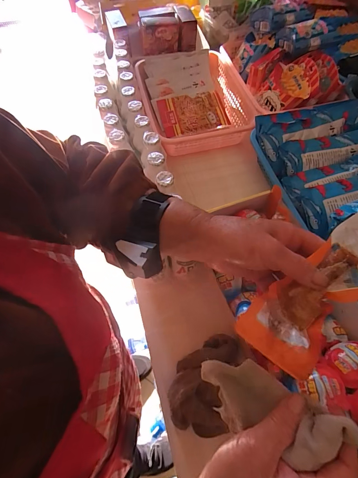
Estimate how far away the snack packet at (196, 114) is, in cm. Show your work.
Opposite edges: (157, 119), (224, 109)
Actual span ≈ 17.9 cm
Span in the image = √((224 - 157)² + (119 - 109)²) = 68 px
Focal length ≈ 280 px
Depth = focal length · actual span / span in the image = 280 · 17.9 / 68 = 73.7 cm
